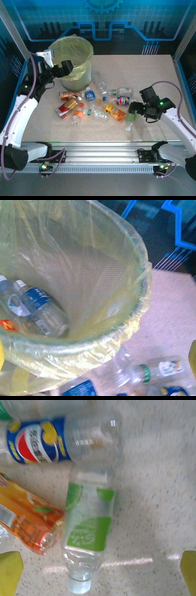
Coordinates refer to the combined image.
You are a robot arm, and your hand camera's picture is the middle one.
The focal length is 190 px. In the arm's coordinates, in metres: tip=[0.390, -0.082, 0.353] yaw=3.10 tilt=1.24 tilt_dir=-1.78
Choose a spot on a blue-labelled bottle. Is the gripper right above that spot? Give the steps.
Blue-labelled bottle: pixel (42, 309)
Going straight down, the gripper lands at: (39, 394)
Gap right in the picture ~ 0.002 m
Gap up in the picture ~ 0.180 m
Picture right, in the arm's axes = (cos(yaw), sin(yaw)) = (cos(3.10), sin(3.10)) = (-0.999, 0.042)
Picture up, in the arm's axes = (-sin(yaw), cos(yaw)) = (-0.042, -0.999)
Move = gap right * picture right + gap up * picture up = 0.002 * (-0.999, 0.042) + 0.180 * (-0.042, -0.999) = (-0.010, -0.180) m
Goal = tip + move = (0.390, -0.082) + (-0.010, -0.180) = (0.380, -0.262) m
Distance to move = sqrt((-0.010)**2 + (-0.180)**2) = 0.180 m
Lined up (within 0.02 m)? 0.180 >= 0.02, so no
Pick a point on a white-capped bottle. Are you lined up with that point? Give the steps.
White-capped bottle: pixel (6, 297)
Going straight down, the gripper lands at: (39, 394)
Gap right in the picture ~ -0.076 m
Gap up in the picture ~ 0.197 m
Picture right, in the arm's axes = (cos(yaw), sin(yaw)) = (cos(3.10), sin(3.10)) = (-0.999, 0.042)
Picture up, in the arm's axes = (-sin(yaw), cos(yaw)) = (-0.042, -0.999)
Move = gap right * picture right + gap up * picture up = -0.076 * (-0.999, 0.042) + 0.197 * (-0.042, -0.999) = (0.068, -0.200) m
Goal = tip + move = (0.390, -0.082) + (0.068, -0.200) = (0.458, -0.282) m
Distance to move = sqrt(0.068**2 + (-0.200)**2) = 0.211 m
Lined up (within 0.02 m)? 0.211 >= 0.02, so no
